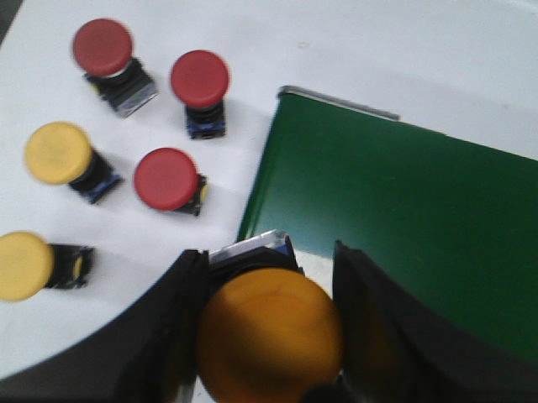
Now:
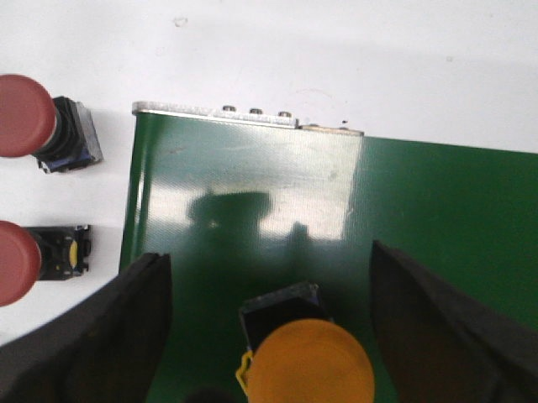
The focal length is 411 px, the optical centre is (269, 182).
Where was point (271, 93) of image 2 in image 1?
hidden
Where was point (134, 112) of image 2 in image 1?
[279, 94]
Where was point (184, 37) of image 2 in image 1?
[304, 56]
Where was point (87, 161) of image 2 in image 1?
[218, 132]
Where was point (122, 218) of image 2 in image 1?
[236, 181]
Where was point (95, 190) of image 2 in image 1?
[216, 156]
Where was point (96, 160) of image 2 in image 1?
[224, 133]
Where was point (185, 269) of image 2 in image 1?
[300, 212]
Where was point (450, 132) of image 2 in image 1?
hidden
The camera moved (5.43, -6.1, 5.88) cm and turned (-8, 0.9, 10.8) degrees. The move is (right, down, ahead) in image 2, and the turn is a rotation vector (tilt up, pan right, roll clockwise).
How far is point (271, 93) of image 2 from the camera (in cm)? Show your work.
In image 1: hidden, so can't triangulate
Depth ≈ 27.2 cm
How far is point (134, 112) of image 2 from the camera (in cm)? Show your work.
In image 1: (279, 94)
Lens distortion: small
Without the rotation = (279, 94) rotated by (8, -0.9, -10.8) degrees = (250, 32)
Parallax in x = 250 − 134 = 116 px
Pixels from centre = 250 − 269 = -19 px
Depth = (focal length × move right − pixels from centre × move ahead) ÷ parallax = (411 × 5.43 − (-19) × 5.88) ÷ 116 = (2231.73 − (-111.72)) ÷ 116 = 2343.45 ÷ 116 = 20.2 cm
